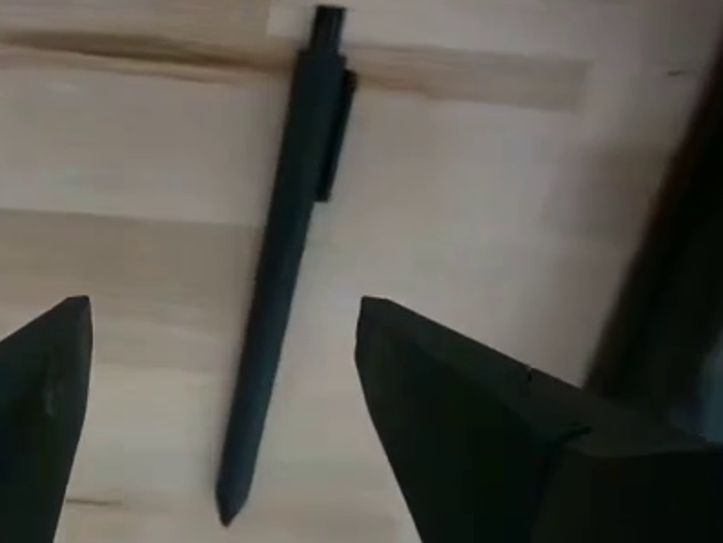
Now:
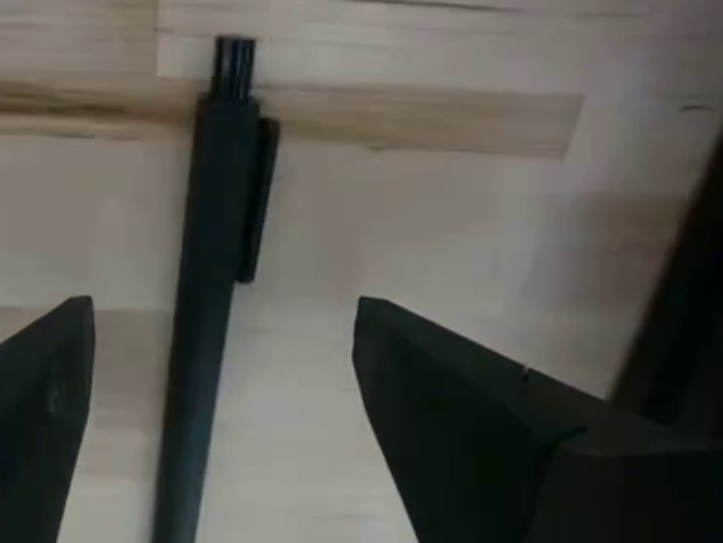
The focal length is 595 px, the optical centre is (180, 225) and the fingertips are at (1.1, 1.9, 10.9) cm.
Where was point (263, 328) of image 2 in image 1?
[335, 243]
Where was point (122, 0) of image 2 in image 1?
out of view
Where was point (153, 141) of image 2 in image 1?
[258, 86]
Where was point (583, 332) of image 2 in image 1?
[589, 255]
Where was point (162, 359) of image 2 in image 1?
[251, 270]
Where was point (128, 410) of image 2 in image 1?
[222, 311]
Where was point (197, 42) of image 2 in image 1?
[297, 10]
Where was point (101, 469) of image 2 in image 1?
[188, 365]
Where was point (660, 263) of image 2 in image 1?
[651, 202]
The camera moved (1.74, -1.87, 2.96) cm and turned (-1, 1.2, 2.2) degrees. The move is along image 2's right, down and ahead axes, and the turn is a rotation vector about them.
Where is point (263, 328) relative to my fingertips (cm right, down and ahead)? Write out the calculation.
In image 1: (335, 243)
Lens distortion: small
Corrected for the turn = (335, 243) rotated by (1, -1.2, -2.2) degrees = (322, 227)
Disparity in y = 227 - 328 = -101 px
Pixels from centre = 227 - 225 = 2 px
Depth = (focal length · move down - pixels from centre · move ahead) / disparity = (595 · (-1.87) - 2 · 2.96) / (-101) = (-1112.65 - 5.92) / (-101) = -1118.57 / (-101) = 11.1 cm
Right of the camera = (x - centre x) · depth / focal length = (263 - 180) · 11.1 / 595 = 1.5 cm
Down from the camera = (y - centre y) · depth / focal length = (328 - 225) · 11.1 / 595 = 1.9 cm
Offset = (right, down, depth) - fingertips = (1.5, 1.9, 11.1) - (1.1, 1.9, 10.9) = (0.4, 0.0, 0.2) cm
If I closed now, would that point be between the fingertips? yes
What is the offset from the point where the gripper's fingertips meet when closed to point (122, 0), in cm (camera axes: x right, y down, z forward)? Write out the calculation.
In image 1: out of view, so can't triangulate
Estimated depth ≈ 8.9 cm
Right of the camera = (x - centre x) · depth / focal length = (122 - 180) · 8.9 / 595 = -0.9 cm
Down from the camera = (y - centre y) · depth / focal length = (0 - 225) · 8.9 / 595 = -3.4 cm
Offset = (right, down, depth) - fingertips = (-0.9, -3.4, 8.9) - (1.1, 1.9, 10.9) = (-2.0, -5.3, -2.0) cm
If I closed now, would that point be between the fingertips? no
